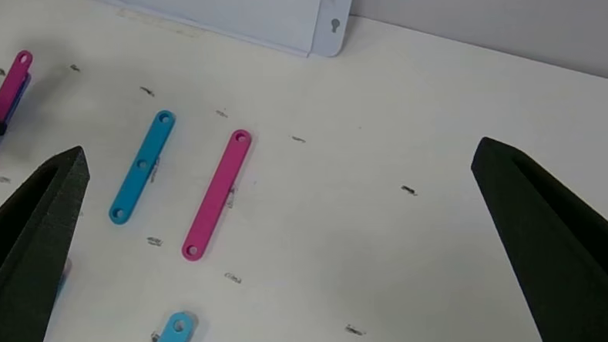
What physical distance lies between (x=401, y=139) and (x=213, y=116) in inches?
6.90

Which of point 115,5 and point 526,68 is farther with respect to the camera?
point 115,5

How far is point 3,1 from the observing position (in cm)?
54.8

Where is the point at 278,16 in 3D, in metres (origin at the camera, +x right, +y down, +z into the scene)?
(-0.026, -0.150, 0.490)

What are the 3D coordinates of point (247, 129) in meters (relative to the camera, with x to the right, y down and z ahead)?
(-0.054, -0.039, 0.469)

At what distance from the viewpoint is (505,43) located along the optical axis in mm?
492

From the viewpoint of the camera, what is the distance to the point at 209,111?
1.573ft

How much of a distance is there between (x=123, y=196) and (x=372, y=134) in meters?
0.231

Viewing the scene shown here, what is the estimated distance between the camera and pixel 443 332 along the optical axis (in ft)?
1.291

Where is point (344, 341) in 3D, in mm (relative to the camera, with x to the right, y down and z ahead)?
(30, 131, 390)

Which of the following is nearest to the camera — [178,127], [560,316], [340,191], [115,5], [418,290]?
[560,316]

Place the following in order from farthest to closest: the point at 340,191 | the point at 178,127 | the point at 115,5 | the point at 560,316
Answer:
the point at 115,5
the point at 178,127
the point at 340,191
the point at 560,316

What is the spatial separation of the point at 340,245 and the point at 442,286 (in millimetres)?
84

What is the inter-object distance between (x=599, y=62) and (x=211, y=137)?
13.84 inches

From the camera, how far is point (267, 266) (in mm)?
415

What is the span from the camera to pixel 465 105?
47.6 centimetres

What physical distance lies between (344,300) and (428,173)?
0.133 metres

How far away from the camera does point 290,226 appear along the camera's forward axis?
0.429 m

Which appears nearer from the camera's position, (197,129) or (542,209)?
(542,209)

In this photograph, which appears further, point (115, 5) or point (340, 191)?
point (115, 5)

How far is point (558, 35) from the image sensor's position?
1.528ft

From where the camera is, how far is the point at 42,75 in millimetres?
502

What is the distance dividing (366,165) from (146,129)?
21.0 cm
